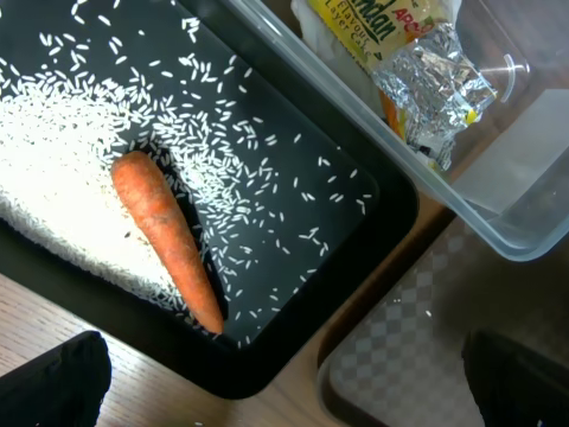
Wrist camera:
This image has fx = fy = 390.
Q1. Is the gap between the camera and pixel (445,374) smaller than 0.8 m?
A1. yes

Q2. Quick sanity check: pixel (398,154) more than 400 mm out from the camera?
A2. no

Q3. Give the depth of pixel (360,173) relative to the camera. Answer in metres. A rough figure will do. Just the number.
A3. 0.26

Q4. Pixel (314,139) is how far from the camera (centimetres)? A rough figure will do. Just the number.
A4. 25

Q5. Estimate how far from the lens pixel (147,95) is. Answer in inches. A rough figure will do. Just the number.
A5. 9

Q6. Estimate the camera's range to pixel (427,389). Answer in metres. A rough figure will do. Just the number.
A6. 0.33

